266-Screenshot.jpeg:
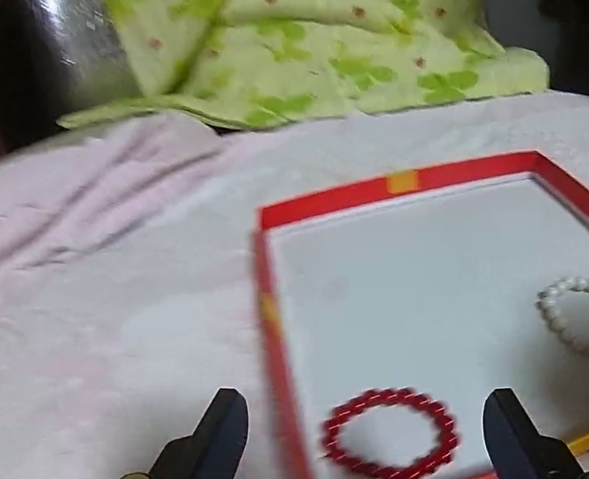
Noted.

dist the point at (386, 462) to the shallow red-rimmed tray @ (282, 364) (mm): 81
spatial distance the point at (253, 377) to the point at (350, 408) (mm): 73
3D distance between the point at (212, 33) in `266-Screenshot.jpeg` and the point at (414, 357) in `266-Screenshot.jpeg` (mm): 741
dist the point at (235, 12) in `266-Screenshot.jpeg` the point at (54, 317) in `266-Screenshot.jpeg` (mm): 623
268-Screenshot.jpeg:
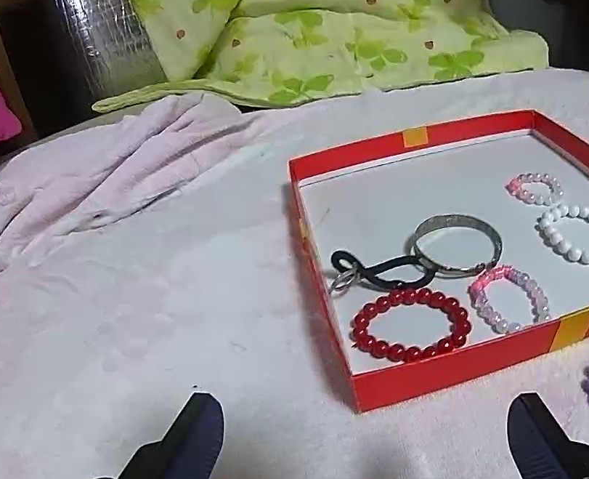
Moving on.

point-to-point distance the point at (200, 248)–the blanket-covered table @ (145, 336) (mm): 102
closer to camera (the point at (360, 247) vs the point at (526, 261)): point at (526, 261)
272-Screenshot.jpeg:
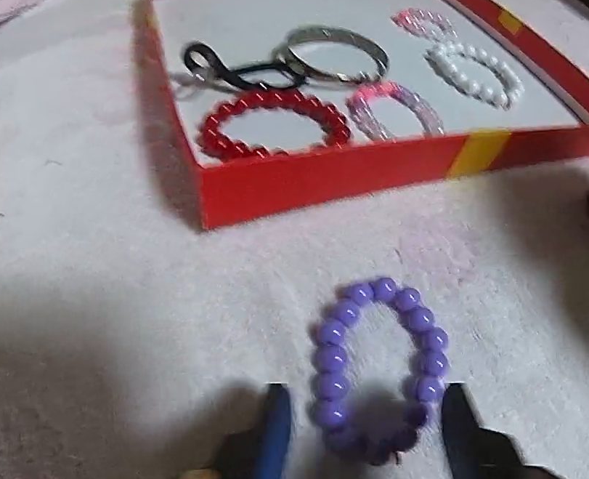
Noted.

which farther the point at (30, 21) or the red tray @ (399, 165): point at (30, 21)
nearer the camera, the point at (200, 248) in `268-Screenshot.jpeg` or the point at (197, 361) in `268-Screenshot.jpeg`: point at (197, 361) in `268-Screenshot.jpeg`
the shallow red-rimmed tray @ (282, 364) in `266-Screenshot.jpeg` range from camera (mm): 246
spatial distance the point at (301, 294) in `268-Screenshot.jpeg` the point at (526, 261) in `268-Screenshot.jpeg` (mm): 160
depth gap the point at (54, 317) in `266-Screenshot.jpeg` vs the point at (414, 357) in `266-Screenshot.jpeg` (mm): 128
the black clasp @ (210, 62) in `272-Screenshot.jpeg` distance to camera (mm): 217
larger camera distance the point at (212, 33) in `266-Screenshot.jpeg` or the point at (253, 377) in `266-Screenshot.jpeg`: point at (212, 33) in `266-Screenshot.jpeg`
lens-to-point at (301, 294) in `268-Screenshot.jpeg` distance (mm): 315
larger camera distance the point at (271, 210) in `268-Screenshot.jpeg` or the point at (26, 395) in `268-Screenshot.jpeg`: point at (271, 210) in `268-Screenshot.jpeg`
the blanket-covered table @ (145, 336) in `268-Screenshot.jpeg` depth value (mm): 318
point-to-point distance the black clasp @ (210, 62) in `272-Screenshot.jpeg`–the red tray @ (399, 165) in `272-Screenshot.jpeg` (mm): 113
